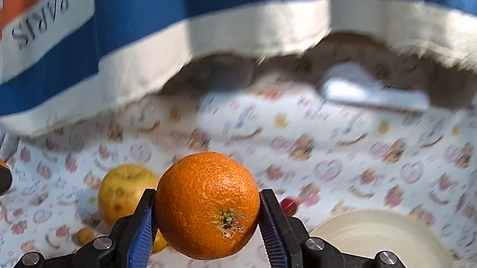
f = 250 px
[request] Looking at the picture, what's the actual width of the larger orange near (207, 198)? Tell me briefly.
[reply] I'd say 4.4 cm.
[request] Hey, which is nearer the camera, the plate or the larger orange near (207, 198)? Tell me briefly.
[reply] The larger orange is in front.
